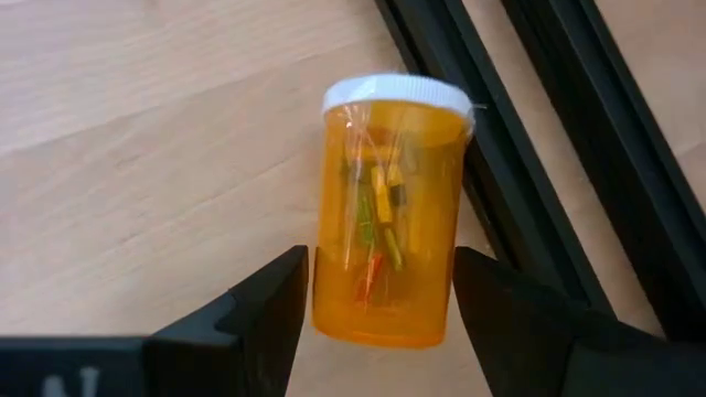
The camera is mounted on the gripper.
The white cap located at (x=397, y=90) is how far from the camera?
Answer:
Approximately 3.4 in
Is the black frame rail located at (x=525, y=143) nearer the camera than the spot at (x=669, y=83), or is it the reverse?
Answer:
The black frame rail located at (x=525, y=143)
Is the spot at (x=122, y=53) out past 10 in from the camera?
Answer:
No
